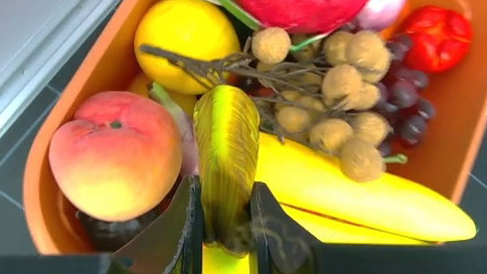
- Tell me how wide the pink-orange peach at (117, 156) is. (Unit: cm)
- 8 cm
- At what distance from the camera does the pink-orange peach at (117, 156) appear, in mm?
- 218 mm
